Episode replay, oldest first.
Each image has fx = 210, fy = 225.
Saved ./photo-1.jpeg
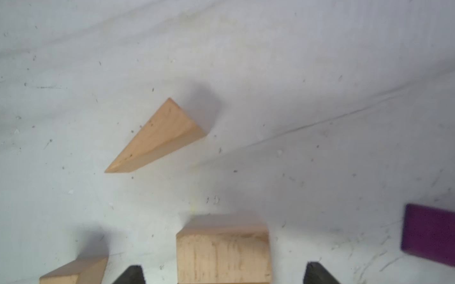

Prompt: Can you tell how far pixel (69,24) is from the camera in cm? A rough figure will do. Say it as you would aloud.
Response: Eighteen centimetres.

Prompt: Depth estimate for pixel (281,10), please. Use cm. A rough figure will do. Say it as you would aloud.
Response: Seventeen centimetres.

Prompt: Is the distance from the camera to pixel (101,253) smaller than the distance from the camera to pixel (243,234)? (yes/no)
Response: No.

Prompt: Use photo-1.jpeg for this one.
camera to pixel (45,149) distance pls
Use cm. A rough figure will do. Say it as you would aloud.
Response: Seventeen centimetres.

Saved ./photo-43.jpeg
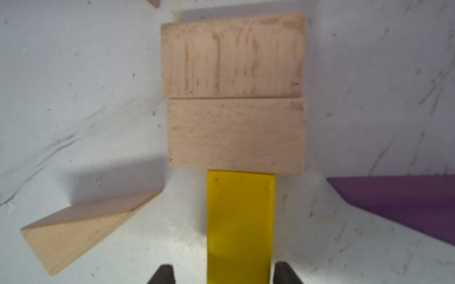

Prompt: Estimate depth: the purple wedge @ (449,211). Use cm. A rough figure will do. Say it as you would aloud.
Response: Seven centimetres.

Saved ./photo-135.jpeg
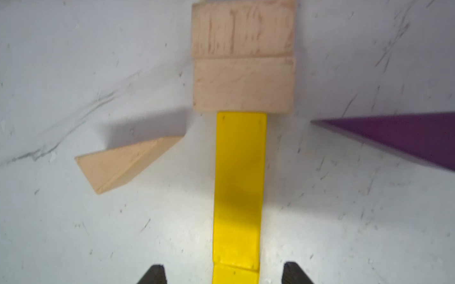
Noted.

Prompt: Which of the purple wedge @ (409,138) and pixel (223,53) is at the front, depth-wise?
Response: The purple wedge @ (409,138).

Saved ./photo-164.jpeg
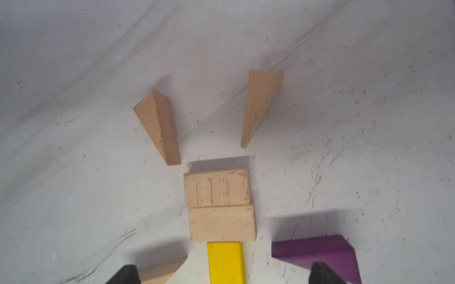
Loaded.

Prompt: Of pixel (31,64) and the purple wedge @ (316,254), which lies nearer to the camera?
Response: The purple wedge @ (316,254).

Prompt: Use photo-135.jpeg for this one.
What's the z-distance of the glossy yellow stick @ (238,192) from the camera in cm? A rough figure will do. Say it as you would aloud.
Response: Thirteen centimetres.

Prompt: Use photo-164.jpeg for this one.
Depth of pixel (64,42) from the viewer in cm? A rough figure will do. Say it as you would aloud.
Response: Twenty-six centimetres.

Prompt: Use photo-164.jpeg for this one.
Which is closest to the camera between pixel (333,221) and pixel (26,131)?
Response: Pixel (333,221).

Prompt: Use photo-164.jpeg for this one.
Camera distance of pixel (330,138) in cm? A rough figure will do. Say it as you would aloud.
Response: Nineteen centimetres.

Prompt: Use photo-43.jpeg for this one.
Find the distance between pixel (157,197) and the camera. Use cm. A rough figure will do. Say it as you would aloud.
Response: Twelve centimetres.

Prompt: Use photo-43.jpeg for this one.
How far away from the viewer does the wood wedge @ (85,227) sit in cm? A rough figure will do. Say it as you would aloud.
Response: Nine centimetres.

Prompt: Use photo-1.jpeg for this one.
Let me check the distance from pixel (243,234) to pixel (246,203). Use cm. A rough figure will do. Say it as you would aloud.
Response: Two centimetres.

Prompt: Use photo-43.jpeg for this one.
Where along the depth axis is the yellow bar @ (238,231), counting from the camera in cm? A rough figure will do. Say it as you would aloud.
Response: Ten centimetres.

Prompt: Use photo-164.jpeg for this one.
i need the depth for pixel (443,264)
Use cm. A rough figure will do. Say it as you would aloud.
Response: Seventeen centimetres.

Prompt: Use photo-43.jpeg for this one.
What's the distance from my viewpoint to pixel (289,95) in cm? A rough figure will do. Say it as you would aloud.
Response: Nine centimetres.

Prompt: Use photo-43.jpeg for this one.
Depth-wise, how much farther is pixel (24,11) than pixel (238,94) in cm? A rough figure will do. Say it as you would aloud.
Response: Three centimetres.

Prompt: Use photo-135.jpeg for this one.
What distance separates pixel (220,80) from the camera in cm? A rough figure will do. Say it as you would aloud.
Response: Thirteen centimetres.

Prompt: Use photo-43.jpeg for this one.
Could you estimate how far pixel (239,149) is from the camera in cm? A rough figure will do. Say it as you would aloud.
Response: Nine centimetres.

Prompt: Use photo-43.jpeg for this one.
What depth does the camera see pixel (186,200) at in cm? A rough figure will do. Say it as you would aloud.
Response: Eleven centimetres.

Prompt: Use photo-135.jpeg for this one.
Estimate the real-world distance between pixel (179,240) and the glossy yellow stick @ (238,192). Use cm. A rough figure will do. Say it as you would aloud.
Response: Six centimetres.

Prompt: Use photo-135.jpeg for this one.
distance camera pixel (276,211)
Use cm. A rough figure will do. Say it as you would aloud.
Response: Fourteen centimetres.

